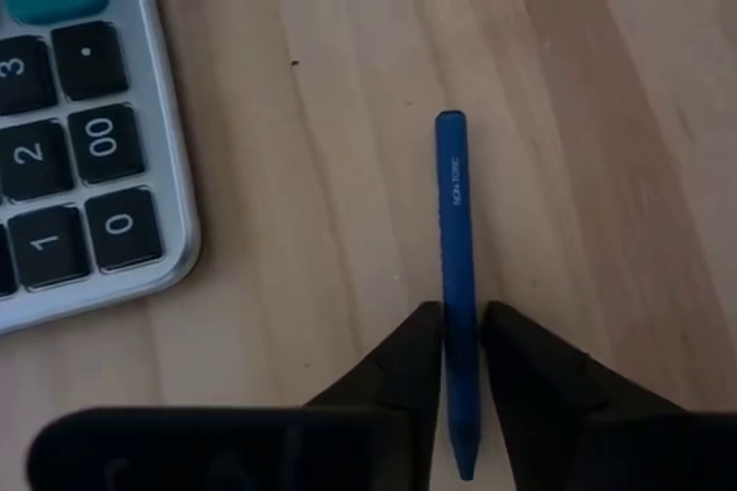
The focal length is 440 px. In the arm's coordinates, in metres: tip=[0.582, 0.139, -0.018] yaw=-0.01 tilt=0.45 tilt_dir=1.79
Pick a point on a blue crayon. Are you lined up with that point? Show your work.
Blue crayon: pixel (455, 246)
Going straight down, the gripper lands at: (473, 326)
Error right in the picture ≈ -0.002 m
Error up in the picture ≈ 0.018 m
Picture right, in the arm's axes = (cos(yaw), sin(yaw)) = (cos(-0.01), sin(-0.01)) = (1.000, -0.010)
Picture up, in the arm's axes = (-sin(yaw), cos(yaw)) = (0.010, 1.000)
Move = error right * picture right + error up * picture up = -0.002 * (1.000, -0.010) + 0.018 * (0.010, 1.000) = (-0.002, 0.018) m
New position = tip + move = (0.582, 0.139) + (-0.002, 0.018) = (0.580, 0.157) m
Distance to move = sqrt((-0.002)^2 + 0.018^2) = 0.018 m
Lined up (within 0.02 m)? 0.018 < 0.02, so yes
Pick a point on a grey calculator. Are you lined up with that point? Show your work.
Grey calculator: pixel (75, 150)
Going straight down, the gripper lands at: (473, 326)
Error right in the picture ≈ -0.083 m
Error up in the picture ≈ 0.038 m
Picture right, in the arm's axes = (cos(yaw), sin(yaw)) = (cos(-0.01), sin(-0.01)) = (1.000, -0.010)
Picture up, in the arm's axes = (-sin(yaw), cos(yaw)) = (0.010, 1.000)
Move = error right * picture right + error up * picture up = -0.083 * (1.000, -0.010) + 0.038 * (0.010, 1.000) = (-0.083, 0.039) m
New position = tip + move = (0.582, 0.139) + (-0.083, 0.039) = (0.499, 0.178) m
Distance to move = sqrt((-0.083)^2 + 0.039^2) = 0.092 m
Lined up (within 0.02 m)? 0.092 >= 0.02, so no
